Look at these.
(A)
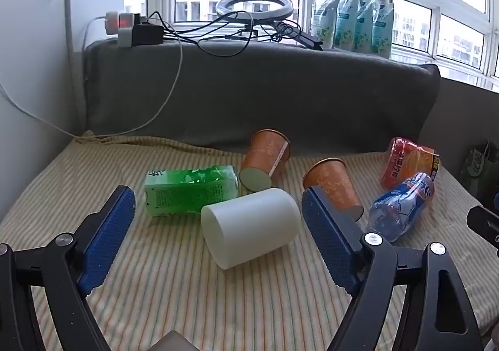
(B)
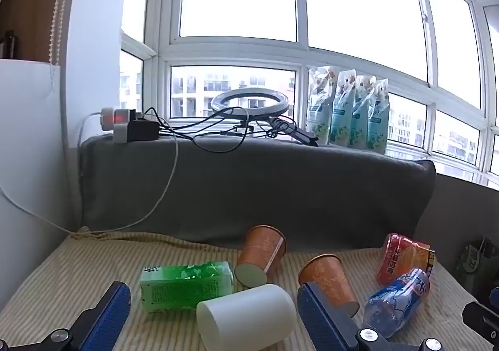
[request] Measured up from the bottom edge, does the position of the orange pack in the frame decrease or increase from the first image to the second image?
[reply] Decrease
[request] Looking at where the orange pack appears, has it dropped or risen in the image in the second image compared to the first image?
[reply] Dropped
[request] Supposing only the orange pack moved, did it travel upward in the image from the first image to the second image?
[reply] No
